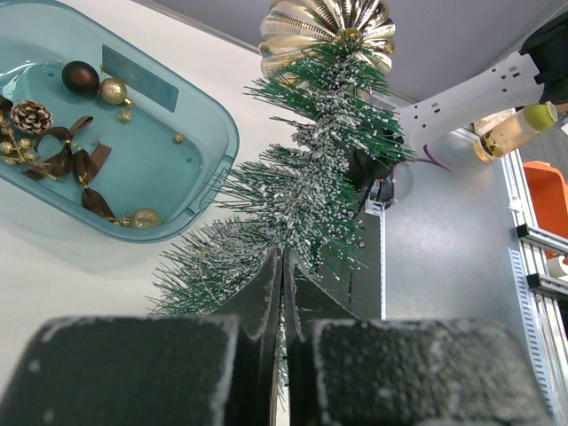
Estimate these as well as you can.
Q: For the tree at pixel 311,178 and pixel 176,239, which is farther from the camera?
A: pixel 176,239
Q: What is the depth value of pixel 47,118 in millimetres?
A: ~451 mm
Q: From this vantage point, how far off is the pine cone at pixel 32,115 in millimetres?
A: ~440 mm
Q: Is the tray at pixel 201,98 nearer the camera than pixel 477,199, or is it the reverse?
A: the tray at pixel 201,98
